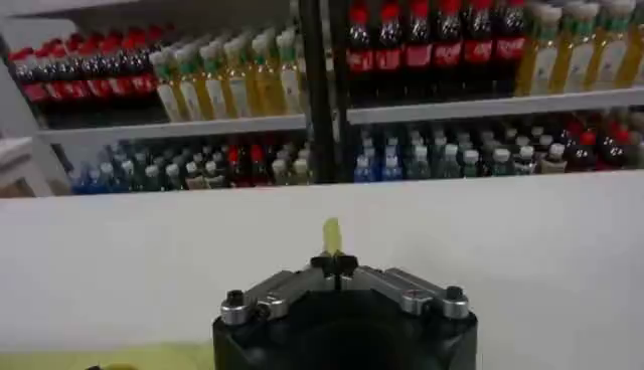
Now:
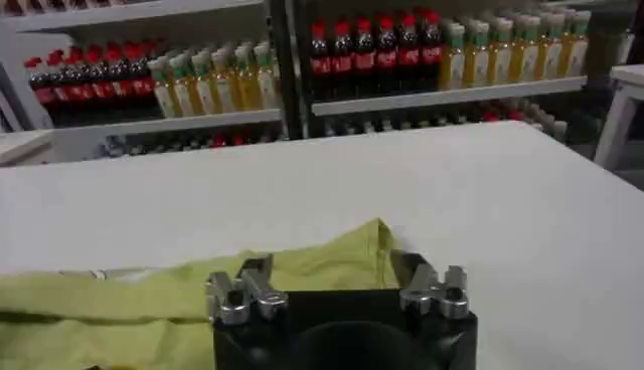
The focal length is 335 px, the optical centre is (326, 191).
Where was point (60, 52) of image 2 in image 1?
[58, 41]
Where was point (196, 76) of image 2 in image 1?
[206, 73]
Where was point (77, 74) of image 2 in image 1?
[70, 69]
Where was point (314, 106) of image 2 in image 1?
[349, 112]
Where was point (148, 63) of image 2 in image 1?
[150, 56]
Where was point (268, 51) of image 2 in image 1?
[293, 42]
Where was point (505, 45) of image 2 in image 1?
[619, 35]
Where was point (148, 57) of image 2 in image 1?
[151, 48]
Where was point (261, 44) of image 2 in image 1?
[285, 33]
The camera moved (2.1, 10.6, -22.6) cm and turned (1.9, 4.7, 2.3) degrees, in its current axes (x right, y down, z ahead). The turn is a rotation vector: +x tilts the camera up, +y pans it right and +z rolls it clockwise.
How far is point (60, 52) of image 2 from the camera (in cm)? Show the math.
In image 1: (58, 41)
Lens distortion: small
Corrected for the turn = (58, 41) rotated by (-1.9, -4.7, -2.3) degrees = (8, 56)
Shift in x = 8 - 60 = -52 px
Pixels from centre = 8 - 326 = -318 px
Depth = (focal length · move right - pixels from centre · move ahead) / shift = (335 · 2.1 - (-318) · (-22.6)) / (-52) = (703.5 - 7186.8) / (-52) = -6483.3 / (-52) = 124.7 cm
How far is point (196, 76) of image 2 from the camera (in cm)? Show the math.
In image 1: (206, 73)
Lens distortion: small
Corrected for the turn = (206, 73) rotated by (-1.9, -4.7, -2.3) degrees = (171, 87)
Shift in x = 171 - 196 = -25 px
Pixels from centre = 171 - 326 = -155 px
Depth = (focal length · move right - pixels from centre · move ahead) / shift = (335 · 2.1 - (-155) · (-22.6)) / (-25) = (703.5 - 3503) / (-25) = -2799.5 / (-25) = 112.0 cm
